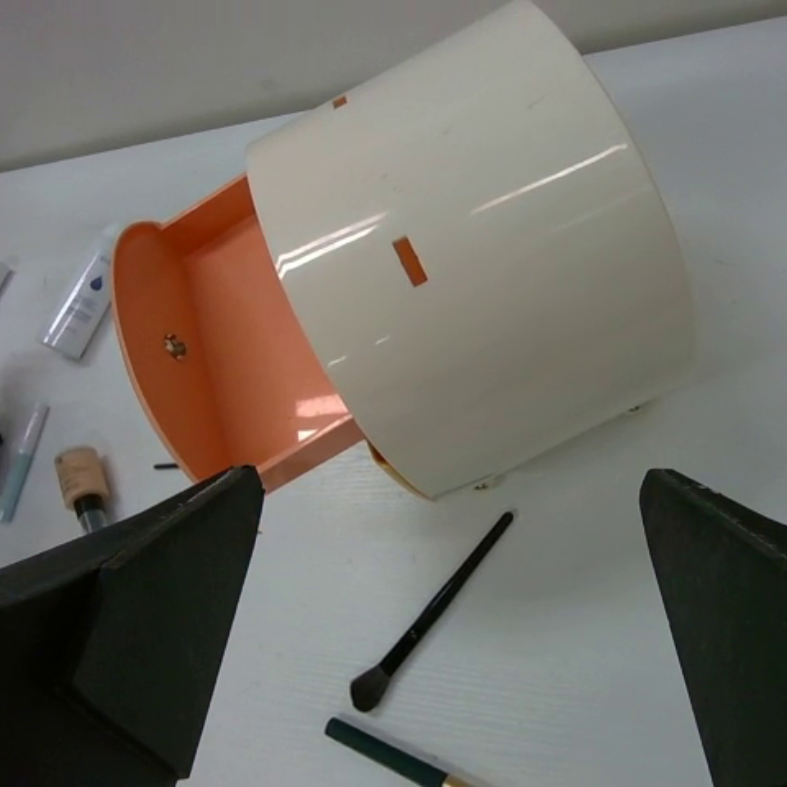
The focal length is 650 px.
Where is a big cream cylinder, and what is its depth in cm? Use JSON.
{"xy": [464, 222], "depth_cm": 27.9}
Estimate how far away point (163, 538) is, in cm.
10.3
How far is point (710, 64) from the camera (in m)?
0.558
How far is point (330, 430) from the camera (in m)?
0.304
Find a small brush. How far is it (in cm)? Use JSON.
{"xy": [371, 684], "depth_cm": 44.8}
